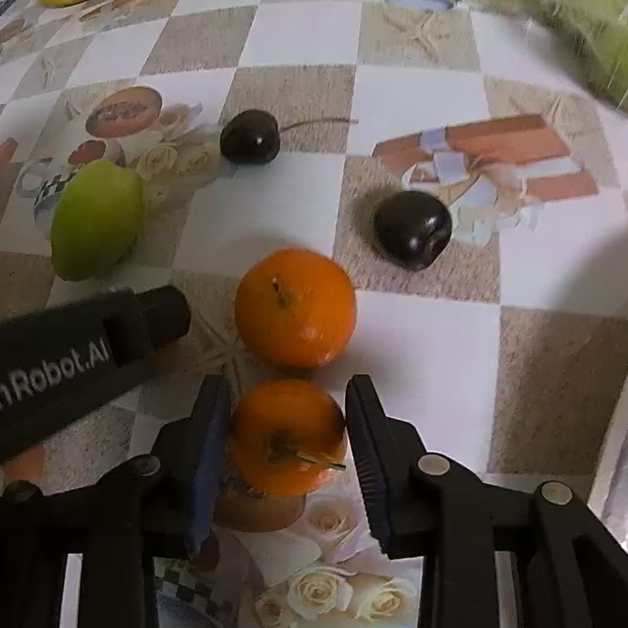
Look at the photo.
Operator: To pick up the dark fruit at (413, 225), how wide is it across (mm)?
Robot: about 27 mm
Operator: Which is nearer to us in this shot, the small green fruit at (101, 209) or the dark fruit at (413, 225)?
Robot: the dark fruit
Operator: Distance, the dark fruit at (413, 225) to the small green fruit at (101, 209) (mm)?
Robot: about 119 mm
